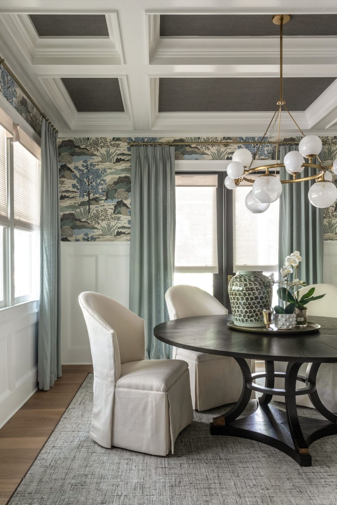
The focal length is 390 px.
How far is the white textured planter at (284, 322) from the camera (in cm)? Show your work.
Endpoints: (273, 321), (296, 321)
Physical size ≈ 13.8 cm
Apparent size = 296 - 273 = 23 px
Distance = focal length · physical size / apparent size = 390 · 13.8 / 23 = 234.0 cm
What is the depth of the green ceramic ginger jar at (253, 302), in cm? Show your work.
Endpoints: (251, 271), (251, 327)
Physical size ≈ 35.4 cm
Apparent size = 327 - 271 = 56 px
Distance = focal length · physical size / apparent size = 390 · 35.4 / 56 = 246.5 cm
